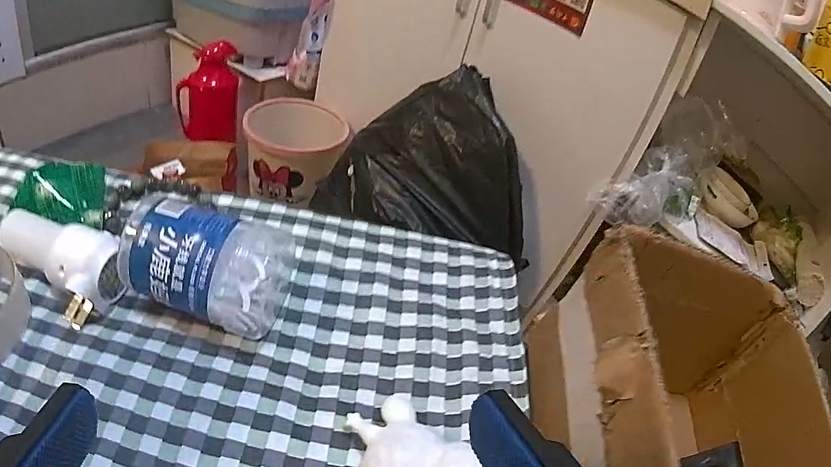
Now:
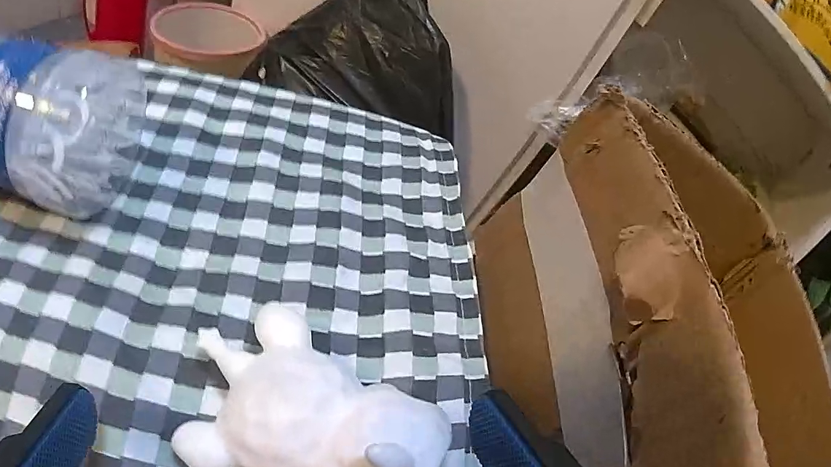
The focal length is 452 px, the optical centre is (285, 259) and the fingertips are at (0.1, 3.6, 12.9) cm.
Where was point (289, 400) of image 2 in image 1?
[404, 448]
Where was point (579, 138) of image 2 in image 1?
[595, 267]
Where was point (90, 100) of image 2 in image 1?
[266, 262]
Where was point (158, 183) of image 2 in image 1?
[304, 309]
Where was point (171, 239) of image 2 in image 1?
[318, 351]
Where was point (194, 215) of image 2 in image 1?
[332, 333]
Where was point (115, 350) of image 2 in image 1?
[290, 428]
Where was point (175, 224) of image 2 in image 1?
[319, 340]
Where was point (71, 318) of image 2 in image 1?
[258, 408]
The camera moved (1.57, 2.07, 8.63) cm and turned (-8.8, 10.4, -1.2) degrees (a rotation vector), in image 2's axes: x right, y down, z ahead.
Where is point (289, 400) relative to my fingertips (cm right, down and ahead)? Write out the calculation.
In image 1: (404, 448)
Lens distortion: too large to triangulate
Estimated depth ≈ 10.9 cm
Right of the camera = (x - centre x) * depth / focal length = (289 - 285) * 10.9 / 452 = 0.1 cm
Down from the camera = (y - centre y) * depth / focal length = (400 - 259) * 10.9 / 452 = 3.4 cm
From the fingertips = (right, down, depth) - fingertips = (0.1, 3.4, 10.9) - (0.1, 3.6, 12.9) = (0.0, -0.2, -2.0) cm
Between the fingers? yes
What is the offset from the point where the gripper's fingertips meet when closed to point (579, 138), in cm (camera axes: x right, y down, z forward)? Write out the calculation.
In image 1: (595, 267)
Lens distortion: too large to triangulate
Estimated depth ≈ 14.3 cm
Right of the camera ≈ 11.4 cm
Down from the camera ≈ -4.7 cm
From the fingertips = (right, down, depth) - fingertips = (11.4, -4.7, 14.3) - (0.1, 3.6, 12.9) = (11.3, -8.3, 1.4) cm
Between the fingers? no
